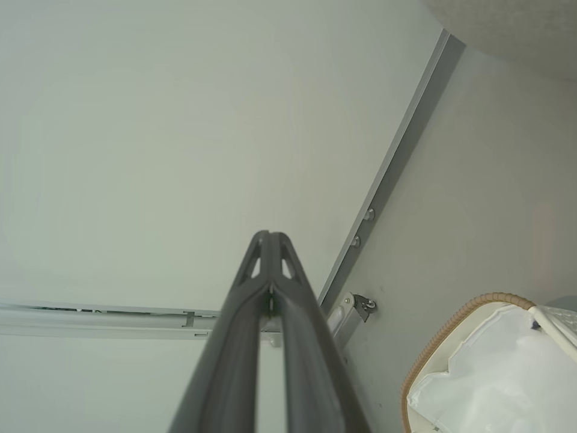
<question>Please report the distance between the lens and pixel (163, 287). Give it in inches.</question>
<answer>about 32.5 inches</answer>
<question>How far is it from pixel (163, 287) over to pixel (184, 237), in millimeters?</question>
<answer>about 197 millimeters</answer>
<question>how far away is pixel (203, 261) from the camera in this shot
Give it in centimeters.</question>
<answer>about 79.9 centimeters</answer>
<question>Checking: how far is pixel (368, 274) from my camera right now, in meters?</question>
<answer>about 0.868 meters</answer>
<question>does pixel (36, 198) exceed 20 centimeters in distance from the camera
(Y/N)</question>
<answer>Y</answer>
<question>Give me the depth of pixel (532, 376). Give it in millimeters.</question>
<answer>about 398 millimeters</answer>
